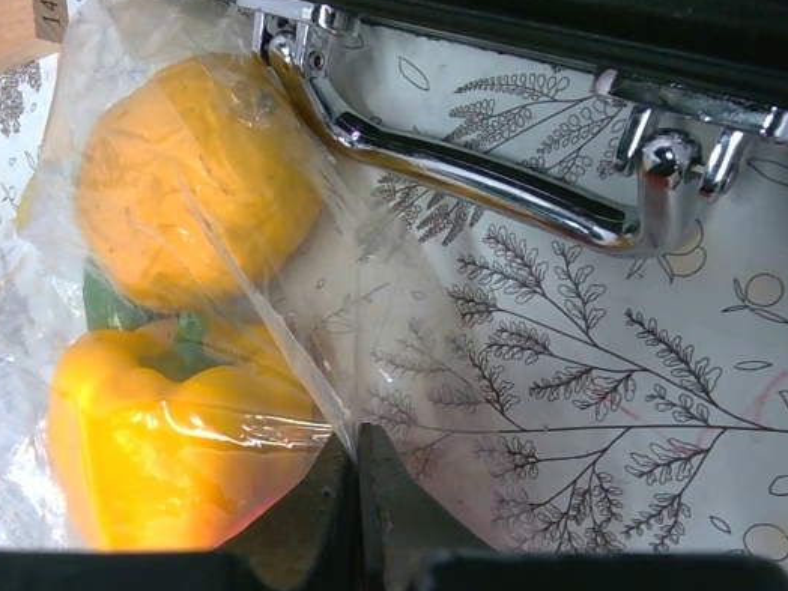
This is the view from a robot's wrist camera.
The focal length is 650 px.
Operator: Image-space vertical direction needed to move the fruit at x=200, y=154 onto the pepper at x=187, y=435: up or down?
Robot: down
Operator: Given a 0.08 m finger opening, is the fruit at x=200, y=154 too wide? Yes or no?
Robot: no
